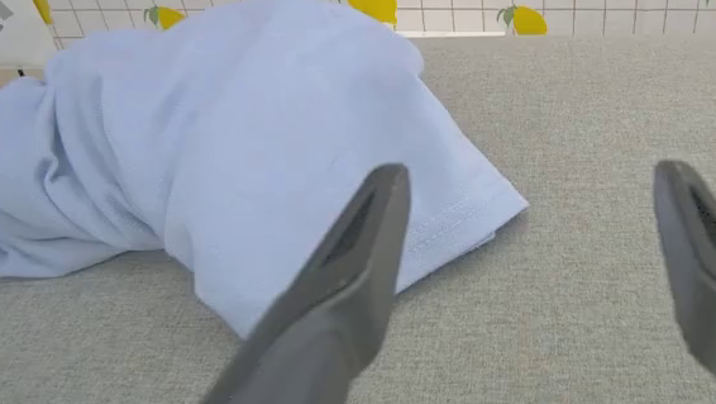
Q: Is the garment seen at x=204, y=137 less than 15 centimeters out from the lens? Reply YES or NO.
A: NO.
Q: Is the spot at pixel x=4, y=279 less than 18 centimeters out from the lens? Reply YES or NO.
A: NO.
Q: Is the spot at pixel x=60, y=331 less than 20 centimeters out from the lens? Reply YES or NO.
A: NO.
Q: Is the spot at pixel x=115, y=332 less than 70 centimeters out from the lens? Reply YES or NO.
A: YES.
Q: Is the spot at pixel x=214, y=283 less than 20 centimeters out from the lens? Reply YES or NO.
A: NO.
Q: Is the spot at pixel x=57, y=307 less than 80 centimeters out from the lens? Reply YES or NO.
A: YES.
